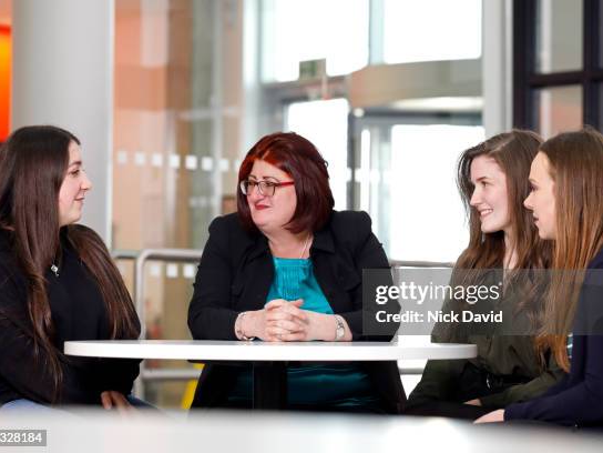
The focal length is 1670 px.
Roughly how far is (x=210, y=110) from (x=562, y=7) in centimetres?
586

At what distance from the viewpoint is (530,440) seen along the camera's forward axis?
40 cm

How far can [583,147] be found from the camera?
336cm

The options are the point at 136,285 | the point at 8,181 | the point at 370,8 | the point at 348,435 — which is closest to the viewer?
the point at 348,435

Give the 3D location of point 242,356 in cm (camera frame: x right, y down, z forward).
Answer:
(-11, 24, 307)

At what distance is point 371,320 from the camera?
4.28 metres

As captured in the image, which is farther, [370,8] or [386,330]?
[370,8]

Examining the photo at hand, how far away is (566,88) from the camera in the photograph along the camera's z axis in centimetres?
787

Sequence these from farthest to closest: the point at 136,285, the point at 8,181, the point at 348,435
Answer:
1. the point at 136,285
2. the point at 8,181
3. the point at 348,435

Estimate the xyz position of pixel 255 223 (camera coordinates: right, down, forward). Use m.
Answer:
(-0.12, -0.01, 4.41)

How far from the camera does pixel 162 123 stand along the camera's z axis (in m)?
12.9

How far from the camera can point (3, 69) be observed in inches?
674

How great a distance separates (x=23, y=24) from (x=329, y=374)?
3345mm

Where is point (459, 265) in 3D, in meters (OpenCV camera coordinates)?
(0.43, 0.11, 4.52)

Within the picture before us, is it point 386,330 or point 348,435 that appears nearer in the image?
point 348,435

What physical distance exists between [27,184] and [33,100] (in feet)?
9.23

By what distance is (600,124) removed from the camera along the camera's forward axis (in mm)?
7737

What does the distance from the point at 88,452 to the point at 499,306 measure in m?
3.98

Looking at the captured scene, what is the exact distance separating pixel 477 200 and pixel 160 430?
406cm

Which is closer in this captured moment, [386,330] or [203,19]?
[386,330]

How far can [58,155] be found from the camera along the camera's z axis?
13.9 ft

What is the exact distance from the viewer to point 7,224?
13.5 ft

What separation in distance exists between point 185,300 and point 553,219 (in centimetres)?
753
